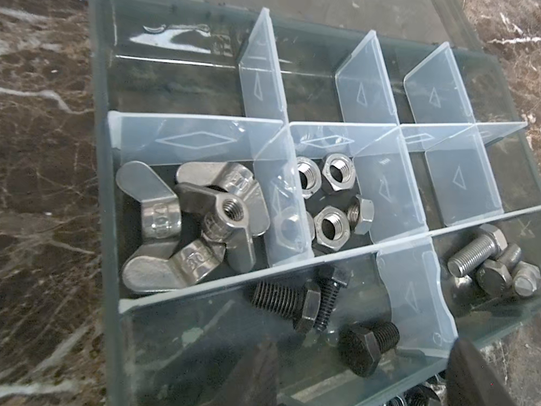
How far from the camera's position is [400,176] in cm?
20.6

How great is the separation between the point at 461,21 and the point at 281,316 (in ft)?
0.997

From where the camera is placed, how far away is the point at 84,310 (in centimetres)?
19.1

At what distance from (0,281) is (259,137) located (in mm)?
118

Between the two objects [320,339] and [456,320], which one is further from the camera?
[456,320]

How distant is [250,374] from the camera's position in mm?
88

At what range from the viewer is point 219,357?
20.2cm

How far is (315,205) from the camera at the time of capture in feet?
0.778

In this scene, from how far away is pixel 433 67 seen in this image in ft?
0.829

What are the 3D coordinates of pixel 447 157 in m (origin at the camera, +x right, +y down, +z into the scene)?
(0.135, -0.032, 0.255)

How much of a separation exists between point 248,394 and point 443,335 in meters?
0.145

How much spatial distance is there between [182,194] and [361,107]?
0.123 metres

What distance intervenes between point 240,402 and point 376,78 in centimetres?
19.2

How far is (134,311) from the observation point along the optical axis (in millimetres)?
195

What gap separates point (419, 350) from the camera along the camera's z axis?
0.205 m

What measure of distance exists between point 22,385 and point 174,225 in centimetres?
7.6

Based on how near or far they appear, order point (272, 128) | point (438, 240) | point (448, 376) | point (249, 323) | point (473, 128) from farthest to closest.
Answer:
1. point (438, 240)
2. point (473, 128)
3. point (249, 323)
4. point (272, 128)
5. point (448, 376)

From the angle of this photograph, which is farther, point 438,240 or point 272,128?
point 438,240

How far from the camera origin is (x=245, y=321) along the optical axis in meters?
0.209

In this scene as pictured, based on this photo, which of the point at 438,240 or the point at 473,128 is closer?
the point at 473,128

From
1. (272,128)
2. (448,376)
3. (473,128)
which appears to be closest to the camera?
(448,376)

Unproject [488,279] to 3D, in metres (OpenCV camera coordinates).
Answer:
(0.165, 0.056, 0.253)

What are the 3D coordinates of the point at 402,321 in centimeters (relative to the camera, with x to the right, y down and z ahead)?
(8.1, 6.7, 21.9)
